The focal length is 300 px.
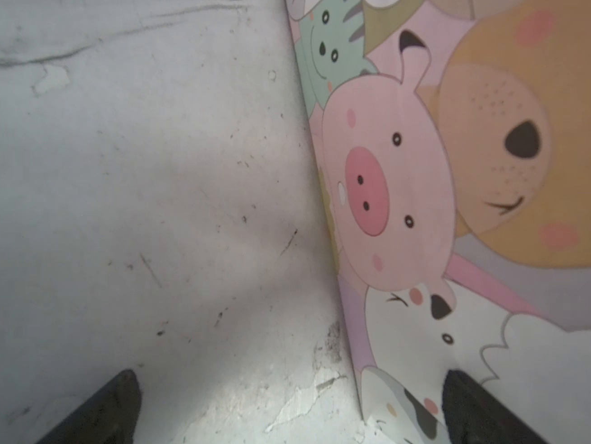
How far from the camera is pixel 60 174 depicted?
0.295 ft

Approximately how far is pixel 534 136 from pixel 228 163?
0.094 metres

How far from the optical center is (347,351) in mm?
150

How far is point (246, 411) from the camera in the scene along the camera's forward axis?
12.0 cm

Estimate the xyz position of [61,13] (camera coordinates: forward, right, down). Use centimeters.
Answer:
(9.0, -7.0, -5.9)

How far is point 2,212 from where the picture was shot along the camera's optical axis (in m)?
0.083

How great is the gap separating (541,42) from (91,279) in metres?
0.127

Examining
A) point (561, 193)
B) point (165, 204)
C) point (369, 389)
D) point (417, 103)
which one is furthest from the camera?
point (369, 389)

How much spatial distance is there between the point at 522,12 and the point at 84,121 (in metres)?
0.117

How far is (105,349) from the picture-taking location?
95 mm

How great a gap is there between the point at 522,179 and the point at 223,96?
0.100 m

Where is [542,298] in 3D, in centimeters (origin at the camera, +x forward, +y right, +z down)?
(7.0, 5.6, 1.6)

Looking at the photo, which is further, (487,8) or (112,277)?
(112,277)

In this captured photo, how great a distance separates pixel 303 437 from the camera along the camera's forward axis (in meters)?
0.134

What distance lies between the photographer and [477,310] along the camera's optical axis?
0.083 meters

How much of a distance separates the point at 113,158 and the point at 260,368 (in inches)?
3.56

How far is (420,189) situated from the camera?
0.293 feet

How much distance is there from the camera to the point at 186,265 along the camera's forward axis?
10.9cm

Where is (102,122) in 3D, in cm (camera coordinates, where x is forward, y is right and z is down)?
(9.6, -6.1, -2.9)

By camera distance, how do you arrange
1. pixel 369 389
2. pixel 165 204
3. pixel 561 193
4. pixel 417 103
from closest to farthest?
pixel 561 193, pixel 417 103, pixel 165 204, pixel 369 389

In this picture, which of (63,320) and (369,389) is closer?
(63,320)

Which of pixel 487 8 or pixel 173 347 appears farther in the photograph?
pixel 173 347

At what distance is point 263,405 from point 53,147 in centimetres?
11.3
